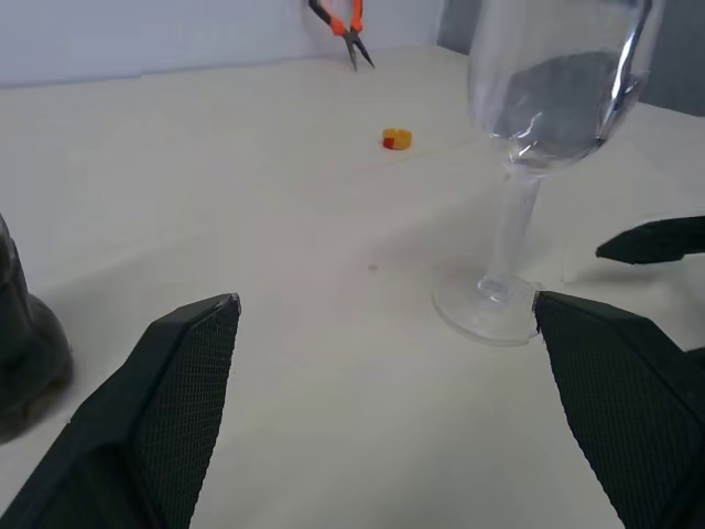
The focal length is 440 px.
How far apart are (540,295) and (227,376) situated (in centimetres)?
7.3

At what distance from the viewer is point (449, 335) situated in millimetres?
249

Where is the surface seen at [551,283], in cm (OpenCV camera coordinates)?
(13.4, 1.3, 29.3)

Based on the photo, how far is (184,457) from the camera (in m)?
0.069

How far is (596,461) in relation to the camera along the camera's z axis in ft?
0.254

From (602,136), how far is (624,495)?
15.4 centimetres

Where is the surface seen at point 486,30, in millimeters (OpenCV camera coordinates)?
(54, -95, 176)

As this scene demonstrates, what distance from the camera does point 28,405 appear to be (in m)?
0.189

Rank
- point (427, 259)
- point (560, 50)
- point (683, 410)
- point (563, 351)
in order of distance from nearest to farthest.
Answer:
1. point (683, 410)
2. point (563, 351)
3. point (560, 50)
4. point (427, 259)

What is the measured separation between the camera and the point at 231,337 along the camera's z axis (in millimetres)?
98

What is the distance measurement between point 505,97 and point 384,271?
0.134m

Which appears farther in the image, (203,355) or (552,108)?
(552,108)

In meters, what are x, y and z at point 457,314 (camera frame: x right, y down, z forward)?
(0.063, 0.030, 0.263)

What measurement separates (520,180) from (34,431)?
0.819 feet

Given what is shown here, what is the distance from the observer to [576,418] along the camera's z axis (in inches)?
3.31

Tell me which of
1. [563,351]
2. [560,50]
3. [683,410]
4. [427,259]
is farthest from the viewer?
[427,259]

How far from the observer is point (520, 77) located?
177mm

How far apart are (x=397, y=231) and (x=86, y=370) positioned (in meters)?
0.213

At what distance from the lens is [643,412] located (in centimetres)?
6.6

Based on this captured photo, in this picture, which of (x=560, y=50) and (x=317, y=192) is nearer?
(x=560, y=50)

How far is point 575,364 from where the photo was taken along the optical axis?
0.085 metres

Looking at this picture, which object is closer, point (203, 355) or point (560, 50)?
point (203, 355)
